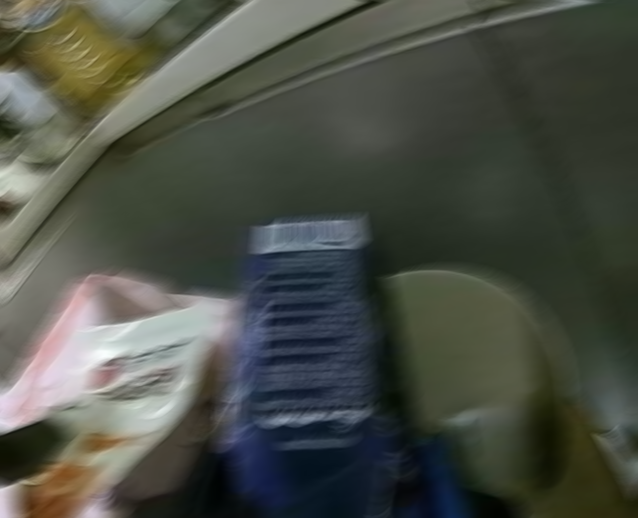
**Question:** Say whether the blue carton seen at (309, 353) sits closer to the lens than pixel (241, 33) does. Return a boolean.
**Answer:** True

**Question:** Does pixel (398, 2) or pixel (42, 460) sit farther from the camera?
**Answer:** pixel (398, 2)

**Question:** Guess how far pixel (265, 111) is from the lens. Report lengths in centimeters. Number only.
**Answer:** 51.4

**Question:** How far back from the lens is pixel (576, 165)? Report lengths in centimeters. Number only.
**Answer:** 31.9

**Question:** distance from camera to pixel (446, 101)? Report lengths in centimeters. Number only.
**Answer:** 35.6

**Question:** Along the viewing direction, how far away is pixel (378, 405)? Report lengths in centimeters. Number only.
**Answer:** 11.6

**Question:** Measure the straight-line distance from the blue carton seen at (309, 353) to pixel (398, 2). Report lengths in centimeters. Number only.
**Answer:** 27.4

